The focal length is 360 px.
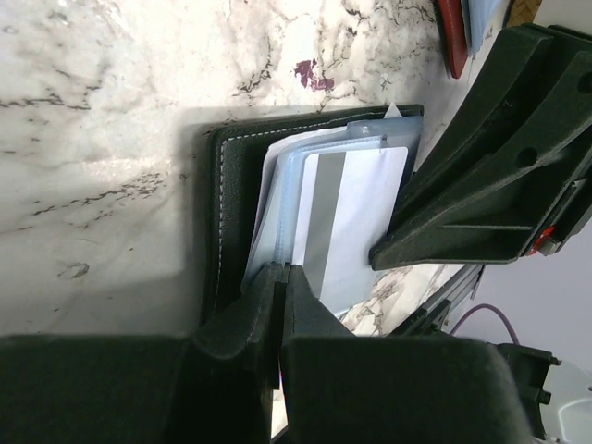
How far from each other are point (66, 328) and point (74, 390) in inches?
3.04

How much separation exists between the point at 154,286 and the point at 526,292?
716mm

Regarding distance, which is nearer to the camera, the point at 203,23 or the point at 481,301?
the point at 203,23

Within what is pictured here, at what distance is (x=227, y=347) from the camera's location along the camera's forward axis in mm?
67

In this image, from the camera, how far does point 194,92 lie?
3.92 inches

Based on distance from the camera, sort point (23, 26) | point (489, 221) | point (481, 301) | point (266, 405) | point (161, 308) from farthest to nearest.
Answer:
point (481, 301) > point (489, 221) > point (161, 308) > point (266, 405) > point (23, 26)

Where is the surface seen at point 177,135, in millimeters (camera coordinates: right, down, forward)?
(-34, -25, 100)

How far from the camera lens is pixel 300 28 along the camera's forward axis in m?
0.121

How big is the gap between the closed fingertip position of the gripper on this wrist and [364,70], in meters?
0.096

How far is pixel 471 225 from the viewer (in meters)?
0.171

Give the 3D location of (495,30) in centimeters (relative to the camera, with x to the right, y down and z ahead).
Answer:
(15.3, -15.3, 27.9)

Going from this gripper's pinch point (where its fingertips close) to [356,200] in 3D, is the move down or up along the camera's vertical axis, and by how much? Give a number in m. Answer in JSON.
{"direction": "up", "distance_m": 0.030}

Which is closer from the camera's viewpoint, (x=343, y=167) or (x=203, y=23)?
(x=203, y=23)

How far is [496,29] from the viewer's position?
280 millimetres

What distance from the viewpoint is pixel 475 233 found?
0.185 m

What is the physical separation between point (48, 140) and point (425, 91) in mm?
204

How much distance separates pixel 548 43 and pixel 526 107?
2.7cm

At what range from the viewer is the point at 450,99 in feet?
0.838

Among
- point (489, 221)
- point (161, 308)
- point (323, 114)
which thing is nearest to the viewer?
point (161, 308)

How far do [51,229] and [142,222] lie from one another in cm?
2.3

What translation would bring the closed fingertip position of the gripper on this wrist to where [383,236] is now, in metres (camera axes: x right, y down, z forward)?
(0.049, -0.014, 0.033)

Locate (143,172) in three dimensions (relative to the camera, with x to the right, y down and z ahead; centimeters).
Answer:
(-4.1, -1.4, 9.6)

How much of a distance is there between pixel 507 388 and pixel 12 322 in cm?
10.0

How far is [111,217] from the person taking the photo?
94 mm

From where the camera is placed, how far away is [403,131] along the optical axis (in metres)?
0.180

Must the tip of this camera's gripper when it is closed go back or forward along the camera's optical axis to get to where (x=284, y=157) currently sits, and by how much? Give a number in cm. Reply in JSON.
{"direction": "back", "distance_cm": 2.6}

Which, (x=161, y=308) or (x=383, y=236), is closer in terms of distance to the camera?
(x=161, y=308)
